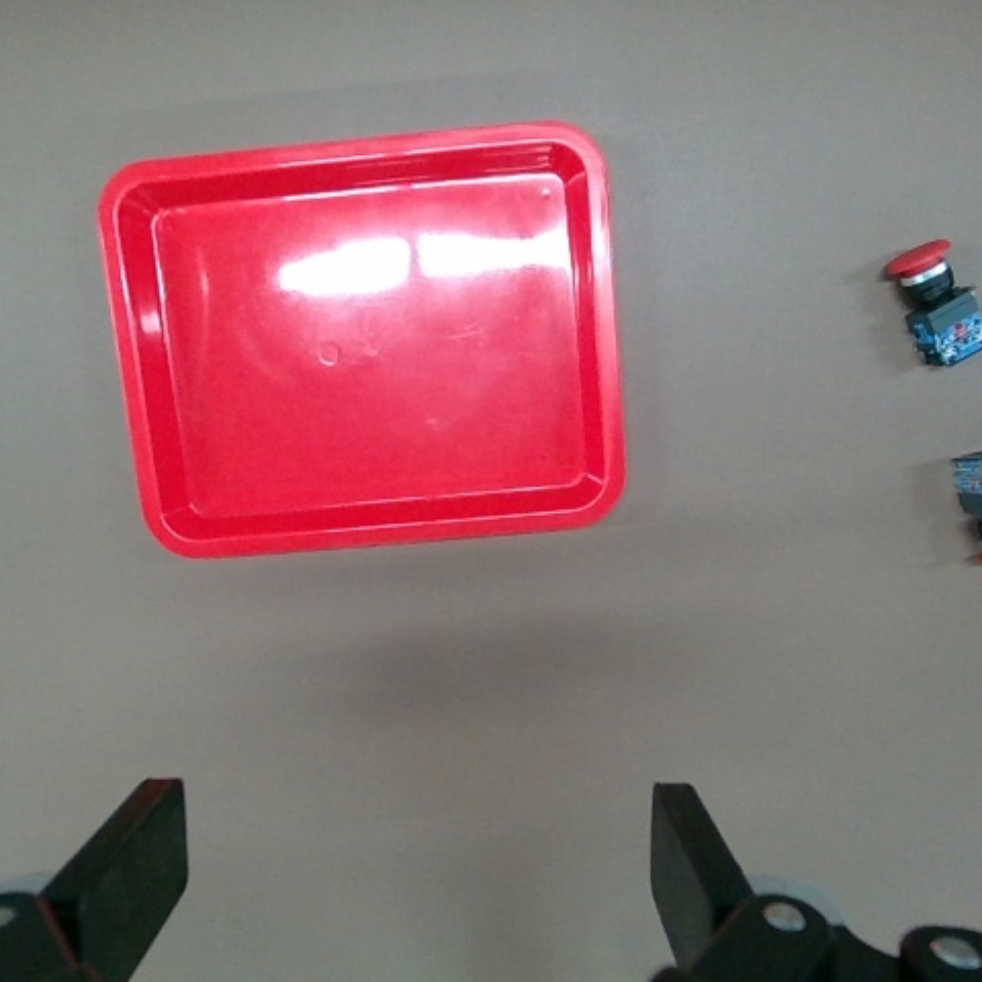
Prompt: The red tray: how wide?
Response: 32.7 centimeters.

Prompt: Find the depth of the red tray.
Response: 54.8 centimeters.

